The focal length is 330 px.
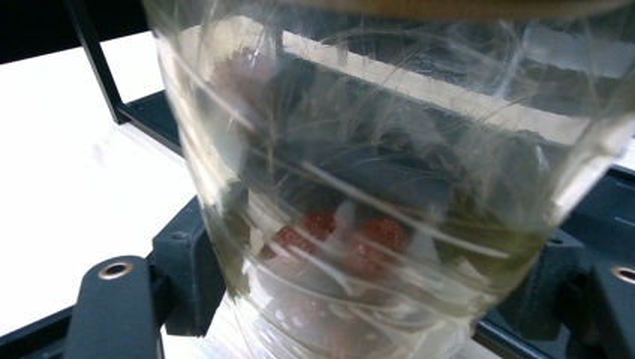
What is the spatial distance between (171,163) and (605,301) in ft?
0.865

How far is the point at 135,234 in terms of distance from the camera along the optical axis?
206 millimetres

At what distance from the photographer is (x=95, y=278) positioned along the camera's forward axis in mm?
61

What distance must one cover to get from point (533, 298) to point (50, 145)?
34.3cm

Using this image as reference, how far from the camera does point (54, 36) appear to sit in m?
0.446

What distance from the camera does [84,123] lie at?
0.298 meters

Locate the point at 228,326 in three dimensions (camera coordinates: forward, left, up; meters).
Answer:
(0.165, 0.045, -0.076)

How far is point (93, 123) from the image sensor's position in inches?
11.76

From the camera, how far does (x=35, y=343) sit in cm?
5.8

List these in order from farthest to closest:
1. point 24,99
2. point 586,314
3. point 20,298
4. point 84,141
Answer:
point 24,99, point 84,141, point 20,298, point 586,314

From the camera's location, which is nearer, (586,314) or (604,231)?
(586,314)

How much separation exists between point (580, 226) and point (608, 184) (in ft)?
0.219

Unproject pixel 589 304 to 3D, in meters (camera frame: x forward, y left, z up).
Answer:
(0.062, -0.052, -0.024)

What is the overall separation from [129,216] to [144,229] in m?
0.018

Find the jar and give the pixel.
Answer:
(390, 186)

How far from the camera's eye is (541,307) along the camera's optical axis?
7.1cm

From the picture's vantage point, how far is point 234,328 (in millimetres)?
165

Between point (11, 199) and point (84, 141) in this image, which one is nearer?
point (11, 199)
